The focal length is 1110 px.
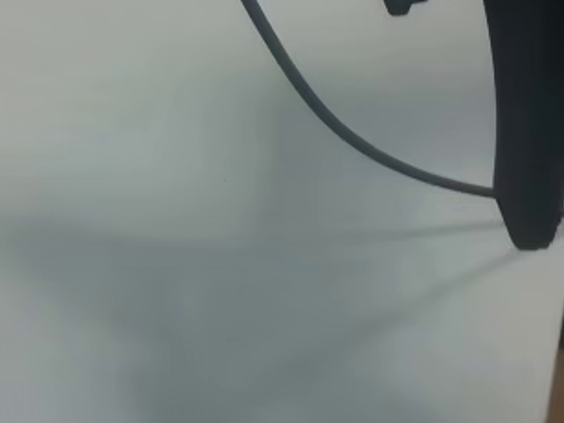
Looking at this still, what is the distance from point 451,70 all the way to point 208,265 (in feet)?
0.789

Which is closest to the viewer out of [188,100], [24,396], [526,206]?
[526,206]

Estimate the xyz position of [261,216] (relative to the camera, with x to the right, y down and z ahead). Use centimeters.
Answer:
(-0.9, 0.2, 52.0)

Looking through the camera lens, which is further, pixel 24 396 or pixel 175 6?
pixel 175 6

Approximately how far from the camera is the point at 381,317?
47.8cm

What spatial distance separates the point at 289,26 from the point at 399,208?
17.5 centimetres

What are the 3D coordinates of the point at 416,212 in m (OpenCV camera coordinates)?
(0.064, 0.001, 0.538)

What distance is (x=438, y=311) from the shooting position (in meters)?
0.486

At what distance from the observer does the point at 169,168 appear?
0.538m

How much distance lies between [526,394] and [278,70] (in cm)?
24.7

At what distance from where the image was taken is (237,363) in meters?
0.445

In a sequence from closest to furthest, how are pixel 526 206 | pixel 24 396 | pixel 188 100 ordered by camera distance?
pixel 526 206
pixel 24 396
pixel 188 100

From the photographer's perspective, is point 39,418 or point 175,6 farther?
point 175,6

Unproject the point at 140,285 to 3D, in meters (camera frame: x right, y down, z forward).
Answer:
(-0.060, 0.032, 0.470)

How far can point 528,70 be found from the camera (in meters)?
0.287

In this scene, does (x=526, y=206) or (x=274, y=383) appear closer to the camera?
(x=526, y=206)

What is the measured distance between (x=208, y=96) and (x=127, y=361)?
198mm

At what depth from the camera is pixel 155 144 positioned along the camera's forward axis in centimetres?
55.2

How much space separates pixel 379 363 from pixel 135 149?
0.559ft

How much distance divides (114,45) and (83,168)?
11.8cm

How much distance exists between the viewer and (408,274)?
501 millimetres

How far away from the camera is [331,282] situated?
490 mm

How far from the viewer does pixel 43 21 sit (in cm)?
63.0
